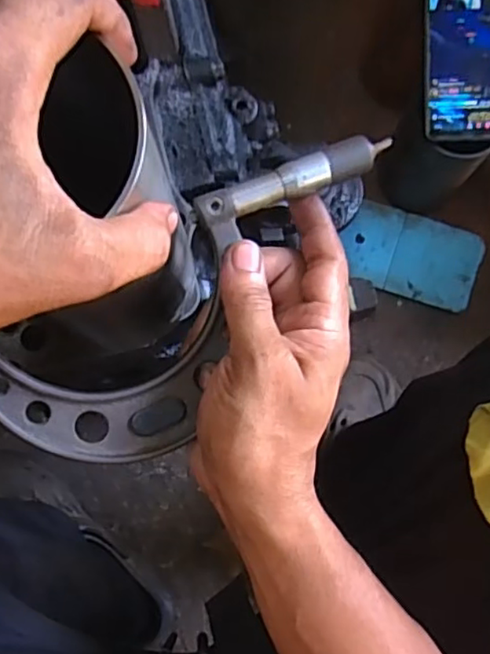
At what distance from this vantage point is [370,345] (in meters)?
0.713

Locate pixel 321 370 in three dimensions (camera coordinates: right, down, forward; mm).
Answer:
(34, 20, 267)

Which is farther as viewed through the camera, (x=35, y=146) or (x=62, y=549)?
(x=62, y=549)

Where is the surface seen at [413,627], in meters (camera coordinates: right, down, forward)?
(0.083, 0.148, 0.284)

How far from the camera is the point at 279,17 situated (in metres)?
0.760

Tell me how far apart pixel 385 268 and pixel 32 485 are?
0.459 metres

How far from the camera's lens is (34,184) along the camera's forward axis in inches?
7.66

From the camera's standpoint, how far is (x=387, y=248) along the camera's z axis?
2.394ft

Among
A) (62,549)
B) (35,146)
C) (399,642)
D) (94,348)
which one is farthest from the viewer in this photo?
(62,549)

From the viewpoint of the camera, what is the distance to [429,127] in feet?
1.905

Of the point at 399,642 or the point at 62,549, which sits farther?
the point at 62,549

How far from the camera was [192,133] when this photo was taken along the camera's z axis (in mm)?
454

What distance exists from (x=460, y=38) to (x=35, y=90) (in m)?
0.490

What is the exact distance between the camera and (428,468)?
13.12 inches

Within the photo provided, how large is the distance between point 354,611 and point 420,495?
0.088 m

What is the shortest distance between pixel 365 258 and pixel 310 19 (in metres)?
0.293

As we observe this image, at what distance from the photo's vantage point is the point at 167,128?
0.454m

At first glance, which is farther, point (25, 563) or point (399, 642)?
point (25, 563)

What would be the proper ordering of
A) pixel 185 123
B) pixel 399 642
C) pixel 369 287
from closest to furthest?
pixel 399 642
pixel 185 123
pixel 369 287

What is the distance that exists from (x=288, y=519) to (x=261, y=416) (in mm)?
51

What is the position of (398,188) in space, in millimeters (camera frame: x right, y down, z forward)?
(175, -155, 706)

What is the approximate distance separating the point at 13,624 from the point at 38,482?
0.938 ft

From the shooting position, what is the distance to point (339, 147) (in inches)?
11.73
